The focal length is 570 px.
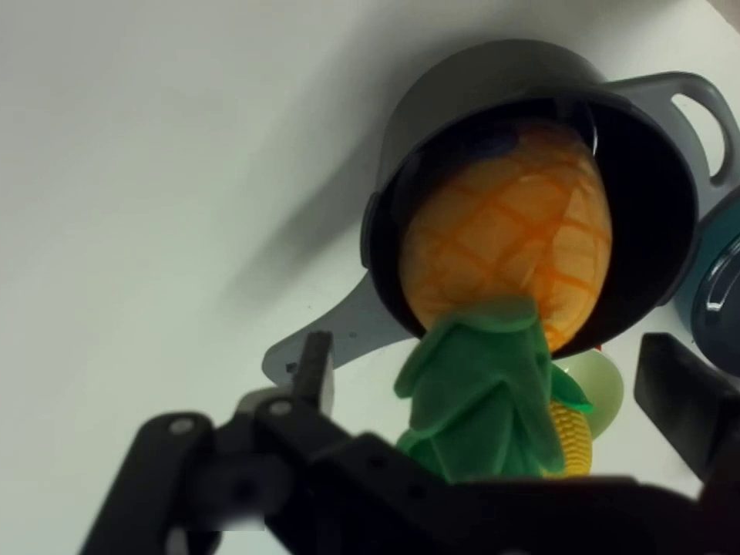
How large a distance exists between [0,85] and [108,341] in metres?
0.144

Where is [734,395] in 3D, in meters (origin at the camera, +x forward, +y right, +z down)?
(0.125, 0.081, 0.026)

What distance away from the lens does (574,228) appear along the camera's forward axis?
0.612 ft

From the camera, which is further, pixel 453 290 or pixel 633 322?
pixel 633 322

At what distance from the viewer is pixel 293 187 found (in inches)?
11.06

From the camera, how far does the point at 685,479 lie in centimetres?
38.0

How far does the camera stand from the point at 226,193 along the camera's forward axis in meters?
0.282

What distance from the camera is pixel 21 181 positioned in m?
0.280

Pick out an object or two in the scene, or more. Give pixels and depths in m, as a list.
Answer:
- pot [495, 76]: 0.188 m
- pineapple [510, 238]: 0.187 m

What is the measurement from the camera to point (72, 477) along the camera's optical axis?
38.5 cm

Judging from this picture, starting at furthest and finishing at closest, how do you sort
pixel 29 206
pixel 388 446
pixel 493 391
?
pixel 29 206, pixel 493 391, pixel 388 446

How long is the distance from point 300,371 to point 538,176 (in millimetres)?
110

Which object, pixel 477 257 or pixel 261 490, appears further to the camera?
pixel 477 257

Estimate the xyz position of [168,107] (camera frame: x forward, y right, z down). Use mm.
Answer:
(262, -93, -78)

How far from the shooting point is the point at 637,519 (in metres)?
0.087

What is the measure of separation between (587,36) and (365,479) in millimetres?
230

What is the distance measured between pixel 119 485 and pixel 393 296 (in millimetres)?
139

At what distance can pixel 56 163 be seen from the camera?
0.275 metres
